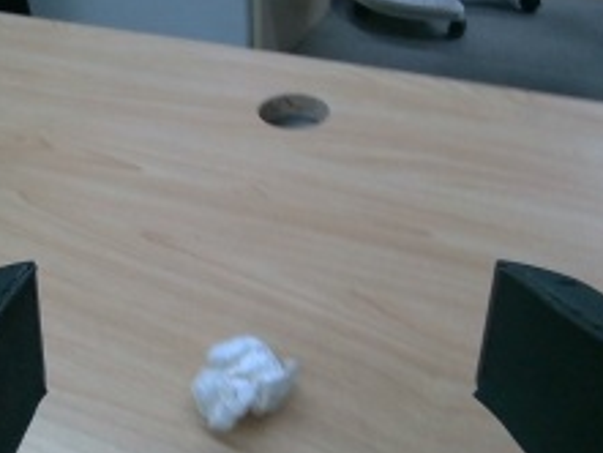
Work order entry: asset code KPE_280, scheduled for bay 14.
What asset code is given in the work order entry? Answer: The asset code is KPE_280.
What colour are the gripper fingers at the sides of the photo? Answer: Black or very dark grey
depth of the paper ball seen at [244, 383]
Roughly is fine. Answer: 9 inches.
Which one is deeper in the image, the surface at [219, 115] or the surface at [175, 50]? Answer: The surface at [175, 50].
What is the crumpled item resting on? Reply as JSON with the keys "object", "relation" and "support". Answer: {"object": "crumpled item", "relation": "on", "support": "table"}
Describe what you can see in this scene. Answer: A crumpled white ball, which looks like paper or tissue, rests on a light wood-grain table that has a round hole in it. Two dark gripper fingers come in from the left and right edges. Behind the table there is a grey floor and part of a chair base with casters.
